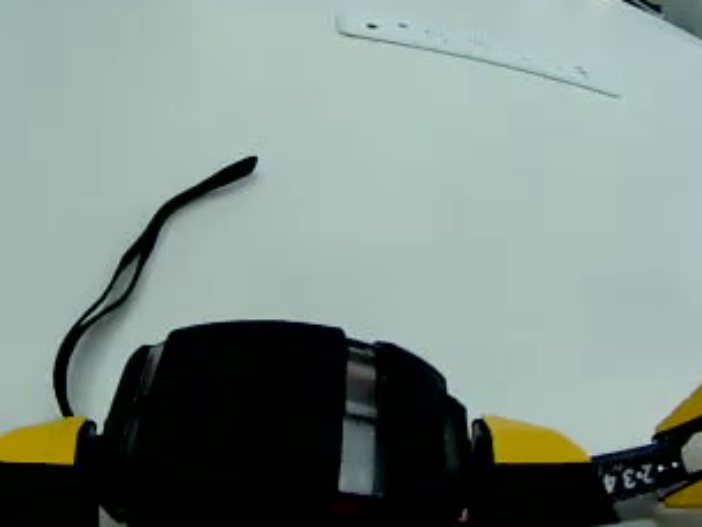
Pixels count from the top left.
Prompt: Estimate how far from the lens point (675, 373) is. I need it in m. A rough figure will do. Just the number.
Response: 0.20

Prompt: Estimate the camera's range to the black tape measure case at (279, 449). I need it in m. A rough figure will do. Just the number.
Response: 0.08

Prompt: In this image, which is closer: point (212, 93) or point (670, 357)?
Response: point (670, 357)

Prompt: What's the camera-distance offset of point (521, 224) beyond point (664, 429), in m? A rough figure will do. Just the number.
Response: 0.09

Prompt: Not the pixel distance, the real one: how far is point (521, 224) from point (675, 373), in m? A rough figure will do. Just the number.
Response: 0.12

Prompt: Measure how far the black tape measure case at (279, 449) and point (222, 139) are from each other. I need it in m. A rough figure will do. Just the number.
Response: 0.20

Prompt: How do point (222, 139) and point (627, 60) compare, which is closer to the camera?
Response: point (222, 139)

